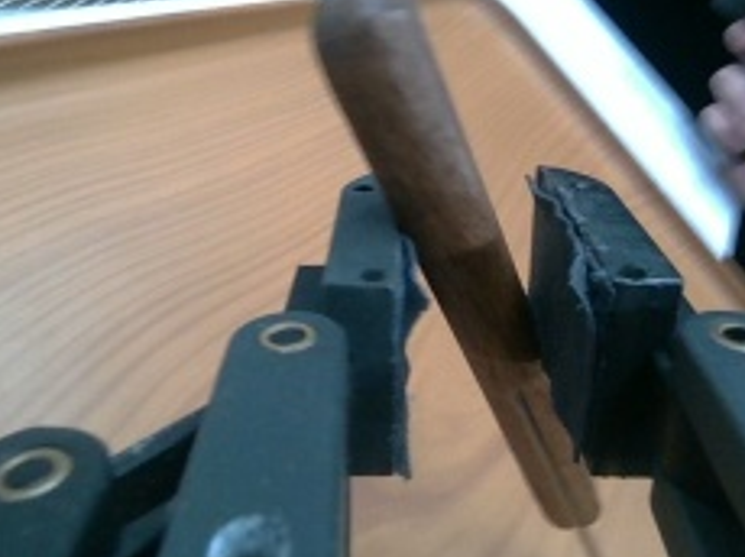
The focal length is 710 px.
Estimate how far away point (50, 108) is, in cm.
15.4
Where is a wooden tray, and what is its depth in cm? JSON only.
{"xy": [17, 212], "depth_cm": 13.6}
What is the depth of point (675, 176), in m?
0.447
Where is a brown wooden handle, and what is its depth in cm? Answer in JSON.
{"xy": [416, 163], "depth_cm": 8.8}
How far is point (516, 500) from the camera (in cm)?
18.1
